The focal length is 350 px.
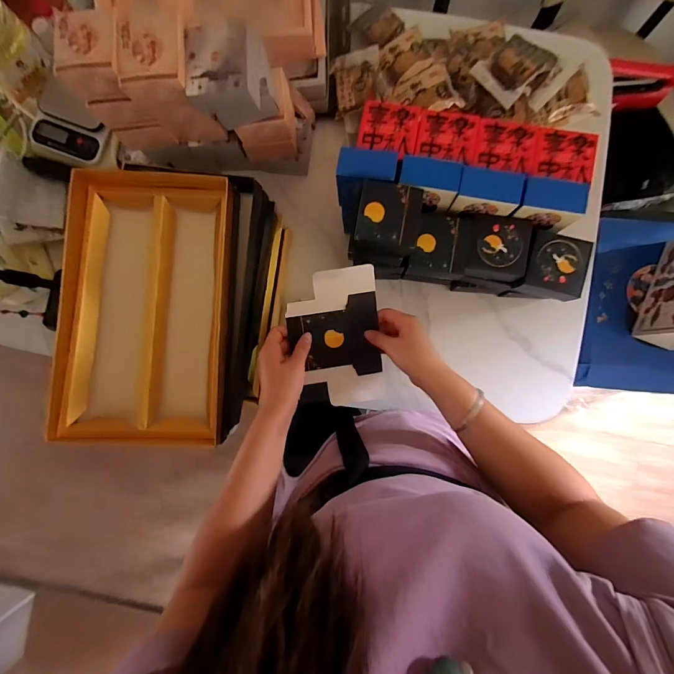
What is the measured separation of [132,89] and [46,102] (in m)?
0.32

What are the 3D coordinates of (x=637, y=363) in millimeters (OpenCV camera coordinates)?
(750, 66, 879)

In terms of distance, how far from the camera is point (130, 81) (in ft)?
1.49

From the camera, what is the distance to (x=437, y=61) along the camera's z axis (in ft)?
2.05

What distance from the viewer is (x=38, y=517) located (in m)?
1.56

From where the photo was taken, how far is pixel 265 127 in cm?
55.5

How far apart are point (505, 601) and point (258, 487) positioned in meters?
0.29

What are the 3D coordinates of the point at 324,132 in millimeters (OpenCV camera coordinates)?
(-23, -391, 672)

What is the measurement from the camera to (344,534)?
27.1 cm

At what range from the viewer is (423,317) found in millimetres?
662

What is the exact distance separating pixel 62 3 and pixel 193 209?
1.727ft

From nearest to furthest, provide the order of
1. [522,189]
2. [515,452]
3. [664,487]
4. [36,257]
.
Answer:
1. [515,452]
2. [522,189]
3. [36,257]
4. [664,487]

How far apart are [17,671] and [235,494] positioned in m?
2.03

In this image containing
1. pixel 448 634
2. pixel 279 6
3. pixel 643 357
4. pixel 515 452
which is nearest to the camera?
pixel 448 634

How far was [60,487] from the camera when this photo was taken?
5.218 feet

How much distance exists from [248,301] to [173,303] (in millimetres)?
113

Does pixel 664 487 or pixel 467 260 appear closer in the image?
pixel 467 260

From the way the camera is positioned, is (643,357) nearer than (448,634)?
No

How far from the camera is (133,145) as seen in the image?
1.968 ft

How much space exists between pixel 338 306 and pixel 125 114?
425mm

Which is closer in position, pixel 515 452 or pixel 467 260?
pixel 515 452

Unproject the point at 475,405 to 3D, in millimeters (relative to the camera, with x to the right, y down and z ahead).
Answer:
(166, 82, 420)

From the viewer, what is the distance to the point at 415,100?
61.4 centimetres
